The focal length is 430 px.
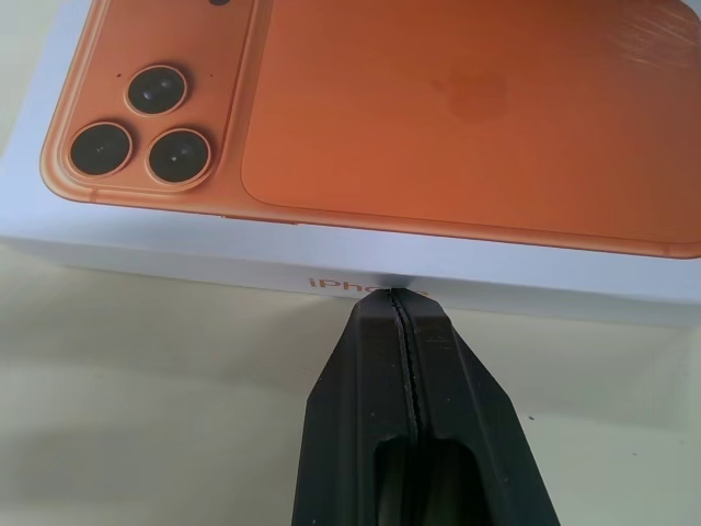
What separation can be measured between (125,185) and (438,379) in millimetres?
74

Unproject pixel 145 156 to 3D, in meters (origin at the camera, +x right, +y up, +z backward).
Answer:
(-0.044, 0.024, -0.093)

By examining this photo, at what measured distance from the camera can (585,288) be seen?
83 mm

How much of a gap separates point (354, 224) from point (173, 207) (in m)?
0.04

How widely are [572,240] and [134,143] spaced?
0.10 metres

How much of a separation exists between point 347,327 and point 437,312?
0.052 feet

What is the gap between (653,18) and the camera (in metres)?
0.10

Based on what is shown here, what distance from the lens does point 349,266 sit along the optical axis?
86 millimetres

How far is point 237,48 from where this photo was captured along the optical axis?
99mm

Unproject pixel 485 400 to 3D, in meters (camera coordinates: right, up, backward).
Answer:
(0.020, -0.020, -0.063)

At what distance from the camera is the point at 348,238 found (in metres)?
0.09

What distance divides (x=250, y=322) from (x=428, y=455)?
0.06 m

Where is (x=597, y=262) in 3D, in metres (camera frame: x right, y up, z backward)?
(0.049, 0.001, -0.085)

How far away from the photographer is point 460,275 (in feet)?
0.28

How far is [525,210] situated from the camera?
8.7cm

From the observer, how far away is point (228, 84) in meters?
0.10

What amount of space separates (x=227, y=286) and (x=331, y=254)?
1.53 inches

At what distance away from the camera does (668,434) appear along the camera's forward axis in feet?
0.34
